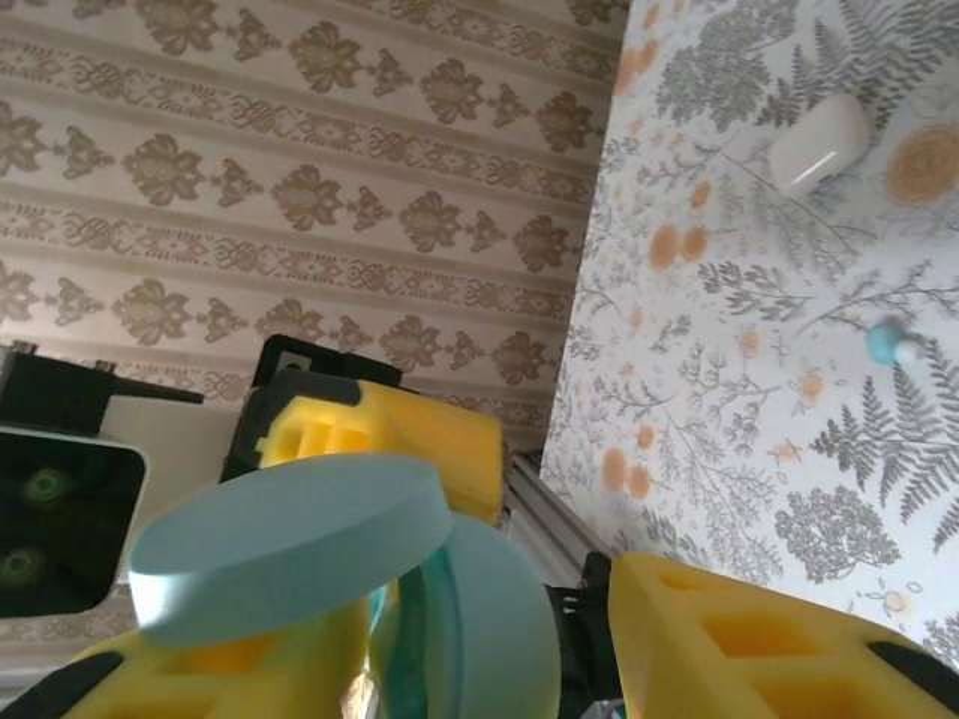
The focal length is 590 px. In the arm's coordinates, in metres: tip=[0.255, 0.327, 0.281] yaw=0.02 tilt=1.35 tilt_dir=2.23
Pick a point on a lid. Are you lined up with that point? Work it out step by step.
Lid: at (292, 547)
Going straight down, the gripper lands at: (491, 581)
Error right in the image ≈ 0.026 m (measured parallel to the ground, though from here the point appears left of the landing spot)
Error up in the image ≈ 0.000 m
Image right, in the arm's axes = (cos(yaw), sin(yaw)) = (cos(0.02), sin(0.02)) = (1.000, 0.020)
Image up, in the arm's axes = (-sin(yaw), cos(yaw)) = (-0.020, 1.000)
Move = error right * image right + error up * image up = 0.026 * (1.000, 0.020) + 0.000 * (-0.020, 1.000) = (0.026, 0.001) m
Target = tip + move = (0.255, 0.327) + (0.026, 0.001) = (0.281, 0.328) m
Distance to move = sqrt(0.026^2 + 0.001^2) = 0.026 m
Lined up (within 0.02 m)? 0.026 >= 0.02, so no
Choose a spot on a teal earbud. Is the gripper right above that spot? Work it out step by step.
Teal earbud: at (887, 342)
Going straight down, the gripper lands at: (491, 581)
Error right in the image ≈ -0.081 m (measured parallel to the ground, though from here the point appears right of the landing spot)
Error up in the image ≈ 0.128 m
Image right, in the arm's axes = (cos(yaw), sin(yaw)) = (cos(0.02), sin(0.02)) = (1.000, 0.020)
Image up, in the arm's axes = (-sin(yaw), cos(yaw)) = (-0.020, 1.000)
Move = error right * image right + error up * image up = -0.081 * (1.000, 0.020) + 0.128 * (-0.020, 1.000) = (-0.084, 0.126) m
Target = tip + move = (0.255, 0.327) + (-0.084, 0.126) = (0.171, 0.453) m
Distance to move = sqrt((-0.084)^2 + 0.126^2) = 0.151 m
Lined up (within 0.02 m)? 0.151 >= 0.02, so no
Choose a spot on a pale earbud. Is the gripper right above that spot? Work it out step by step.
Pale earbud: at (821, 146)
Going straight down, the gripper lands at: (491, 581)
Error right in the image ≈ -0.069 m (measured parallel to the ground, though from here the point appears right of the landing spot)
Error up in the image ≈ 0.249 m
Image right, in the arm's axes = (cos(yaw), sin(yaw)) = (cos(0.02), sin(0.02)) = (1.000, 0.020)
Image up, in the arm's axes = (-sin(yaw), cos(yaw)) = (-0.020, 1.000)
Move = error right * image right + error up * image up = -0.069 * (1.000, 0.020) + 0.249 * (-0.020, 1.000) = (-0.074, 0.248) m
Target = tip + move = (0.255, 0.327) + (-0.074, 0.248) = (0.181, 0.575) m
Distance to move = sqrt((-0.074)^2 + 0.248^2) = 0.259 m
Lined up (within 0.02 m)? 0.259 >= 0.02, so no
